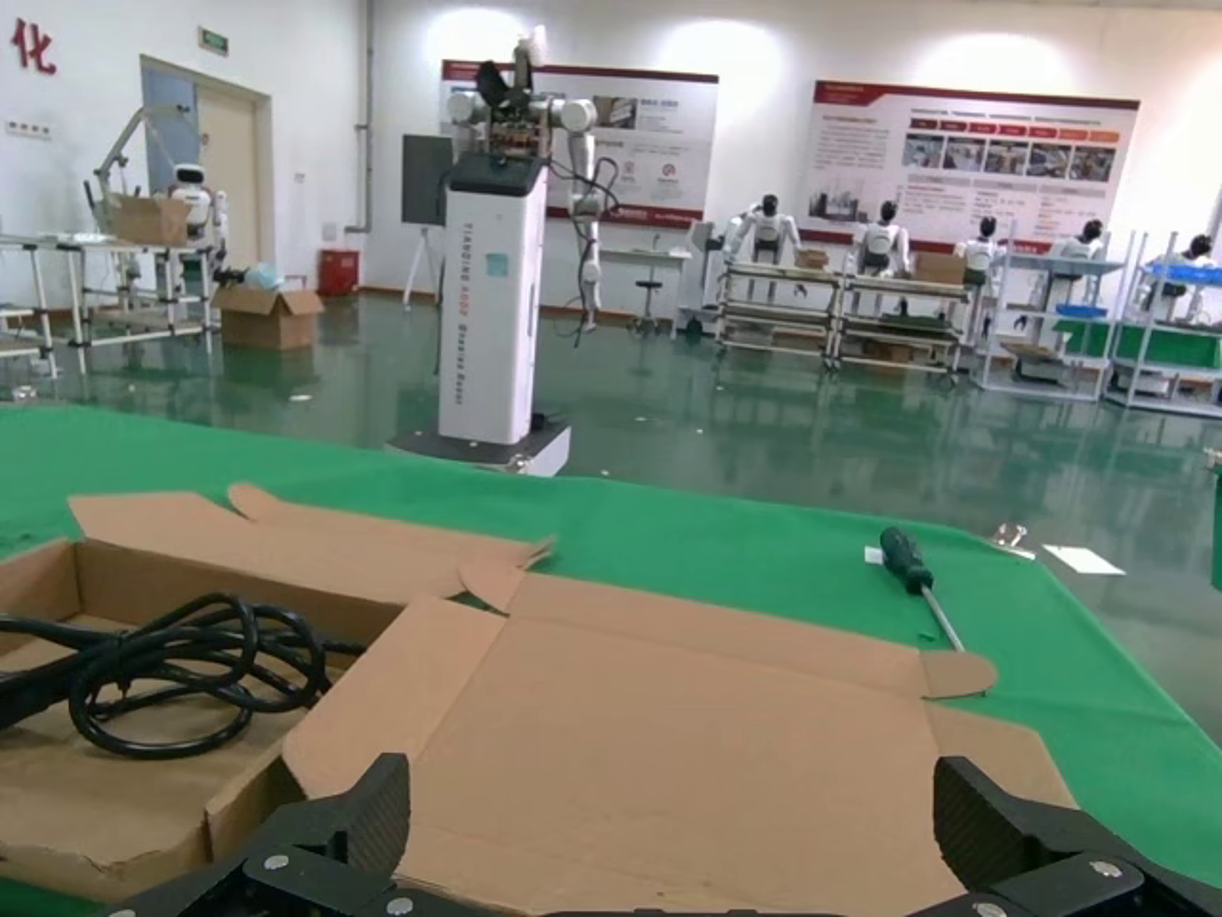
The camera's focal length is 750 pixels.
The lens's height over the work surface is 28 centimetres.
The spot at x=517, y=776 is 5 centimetres above the work surface.
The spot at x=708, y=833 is 5 centimetres above the work surface.
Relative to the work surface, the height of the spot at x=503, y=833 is 5 centimetres.
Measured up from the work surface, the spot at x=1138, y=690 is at 0 centimetres.
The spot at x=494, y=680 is 6 centimetres above the work surface.
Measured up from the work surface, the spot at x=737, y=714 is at 5 centimetres.
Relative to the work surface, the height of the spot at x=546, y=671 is 6 centimetres.
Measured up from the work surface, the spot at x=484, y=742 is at 5 centimetres.
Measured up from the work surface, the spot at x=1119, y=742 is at 0 centimetres.
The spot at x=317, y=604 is 4 centimetres above the work surface.
